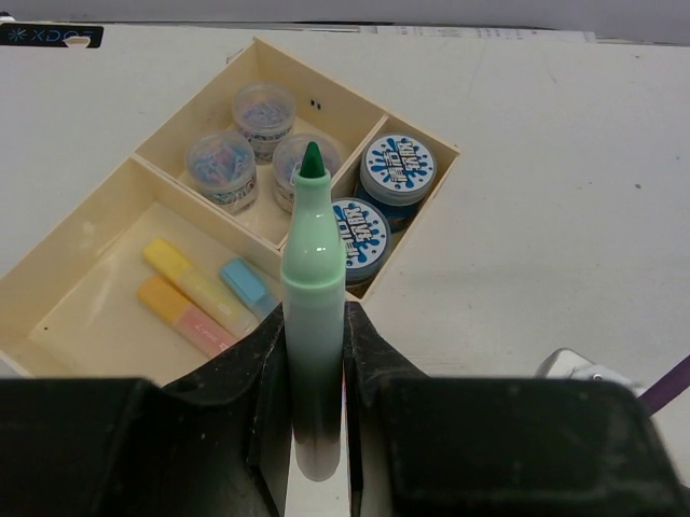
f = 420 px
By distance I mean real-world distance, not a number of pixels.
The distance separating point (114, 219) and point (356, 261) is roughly 21.2 centimeters.
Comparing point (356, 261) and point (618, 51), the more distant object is point (618, 51).
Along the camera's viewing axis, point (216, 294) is 35.7 centimeters out.
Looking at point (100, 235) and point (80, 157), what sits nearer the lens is point (100, 235).
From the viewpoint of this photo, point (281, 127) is 39.1 centimeters away.
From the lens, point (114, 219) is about 36.1 centimeters away.
